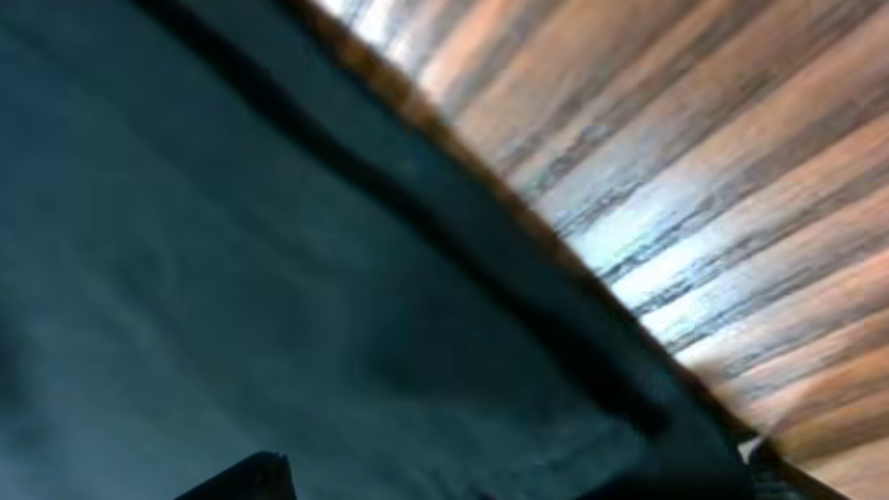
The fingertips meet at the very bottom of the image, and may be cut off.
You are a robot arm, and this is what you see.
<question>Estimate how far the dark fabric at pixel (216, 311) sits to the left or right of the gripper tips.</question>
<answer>Left 2 in</answer>
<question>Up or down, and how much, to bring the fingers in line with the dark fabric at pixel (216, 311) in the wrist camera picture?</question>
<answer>Up 1 in</answer>
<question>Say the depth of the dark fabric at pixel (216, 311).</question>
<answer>4 in</answer>
